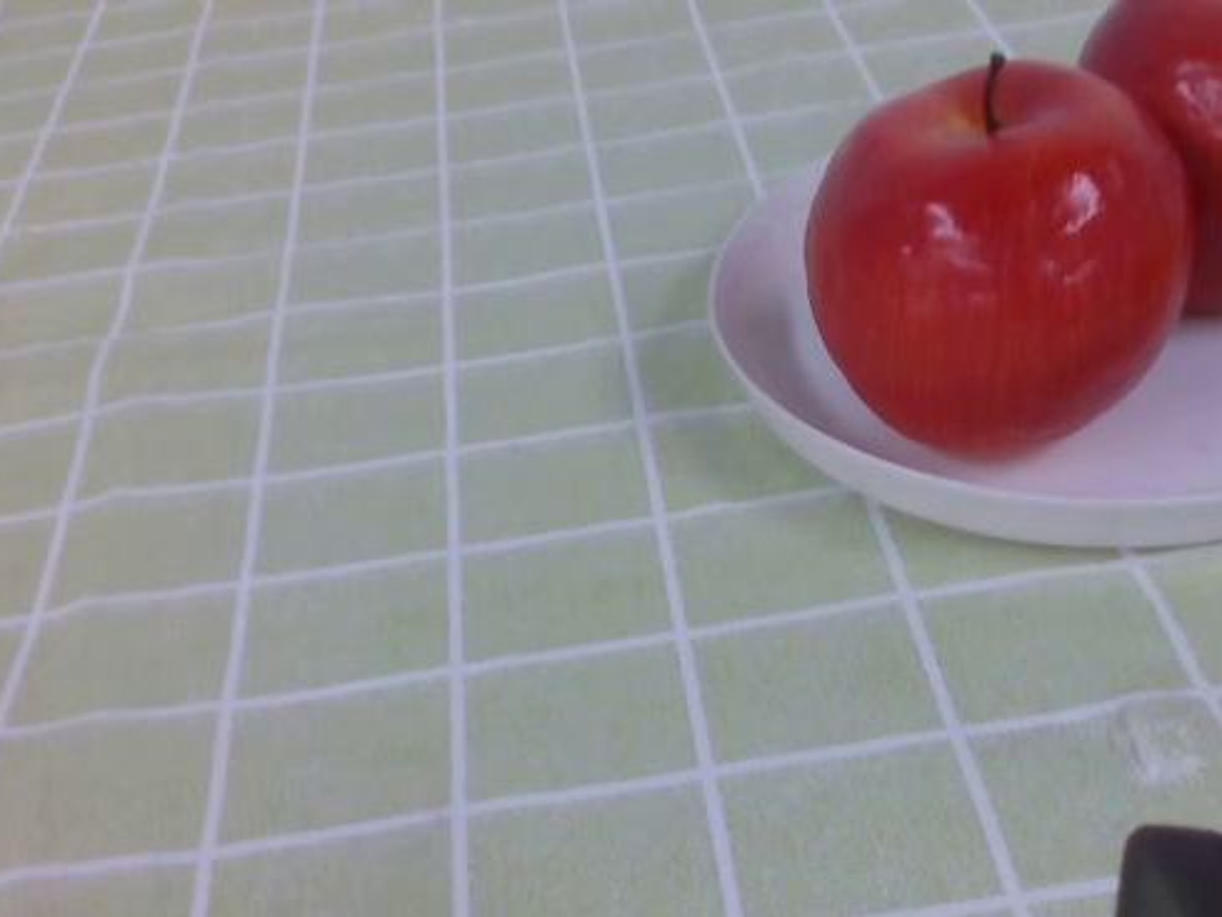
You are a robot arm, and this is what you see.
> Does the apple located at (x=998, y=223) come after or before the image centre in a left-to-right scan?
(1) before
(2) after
(2) after
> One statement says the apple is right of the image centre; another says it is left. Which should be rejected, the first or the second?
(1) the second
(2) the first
(1) the second
